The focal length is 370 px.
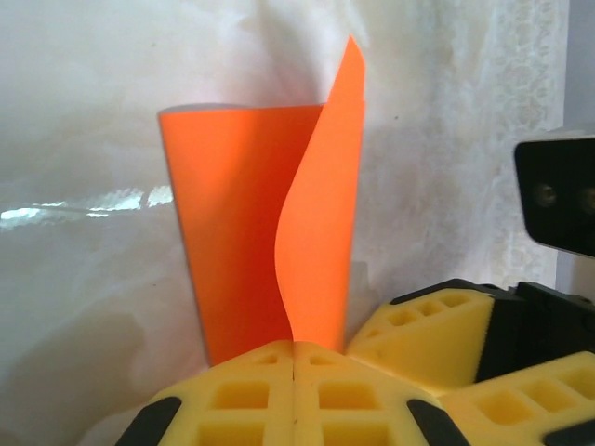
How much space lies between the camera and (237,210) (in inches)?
3.89

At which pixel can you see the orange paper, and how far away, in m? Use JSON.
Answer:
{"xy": [243, 242], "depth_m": 0.101}

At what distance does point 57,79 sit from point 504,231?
1.050ft

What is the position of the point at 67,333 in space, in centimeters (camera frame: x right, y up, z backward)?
(-4.5, -2.1, -7.2)

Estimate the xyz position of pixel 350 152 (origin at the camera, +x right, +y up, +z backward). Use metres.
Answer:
(0.019, 0.023, -0.117)

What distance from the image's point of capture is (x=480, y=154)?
24.2cm

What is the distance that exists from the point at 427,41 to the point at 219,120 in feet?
0.433

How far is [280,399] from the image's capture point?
6.4 cm

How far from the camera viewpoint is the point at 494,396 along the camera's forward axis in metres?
0.088

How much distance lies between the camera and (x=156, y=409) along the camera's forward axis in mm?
60

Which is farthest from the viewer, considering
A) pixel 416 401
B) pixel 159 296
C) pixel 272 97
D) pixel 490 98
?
pixel 490 98

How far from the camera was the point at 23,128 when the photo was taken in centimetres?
6.4

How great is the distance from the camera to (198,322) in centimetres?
9.4

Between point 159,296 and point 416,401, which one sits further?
point 159,296

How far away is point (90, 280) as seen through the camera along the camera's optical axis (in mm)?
74

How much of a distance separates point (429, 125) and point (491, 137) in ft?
0.339

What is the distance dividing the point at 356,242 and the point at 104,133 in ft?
0.321
